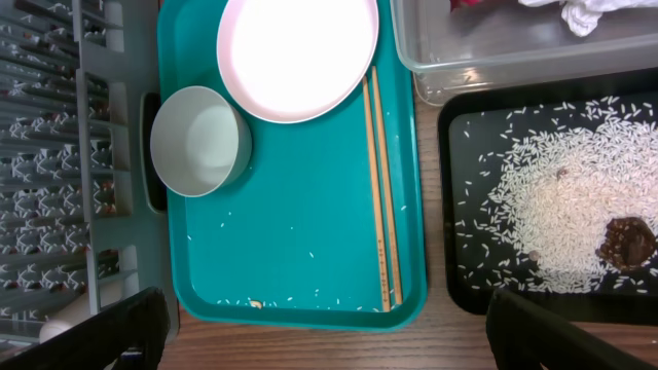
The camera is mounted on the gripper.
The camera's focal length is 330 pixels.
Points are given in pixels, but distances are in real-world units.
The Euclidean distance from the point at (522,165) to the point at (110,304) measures 17.2 inches.
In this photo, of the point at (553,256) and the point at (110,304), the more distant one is the point at (110,304).
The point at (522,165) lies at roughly 11.6 inches from the camera.
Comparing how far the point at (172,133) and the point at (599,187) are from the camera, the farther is the point at (172,133).
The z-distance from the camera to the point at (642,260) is 10.4 inches.
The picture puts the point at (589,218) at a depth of 10.9 inches.
